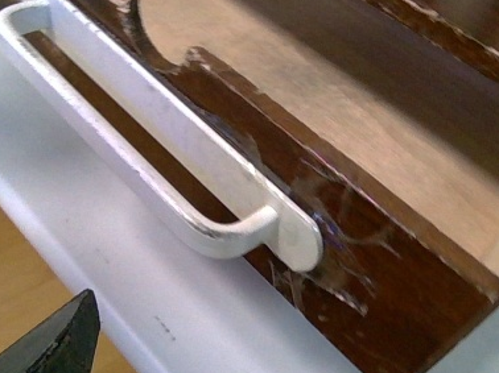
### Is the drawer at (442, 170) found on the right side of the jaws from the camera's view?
Yes

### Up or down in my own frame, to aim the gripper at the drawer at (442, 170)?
In the gripper's own frame, the vertical direction toward the drawer at (442, 170) is down.

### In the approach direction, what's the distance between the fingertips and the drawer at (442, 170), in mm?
Ignoring sideways offset, the drawer at (442, 170) is ahead of the fingertips along the gripper's axis by 188 mm.

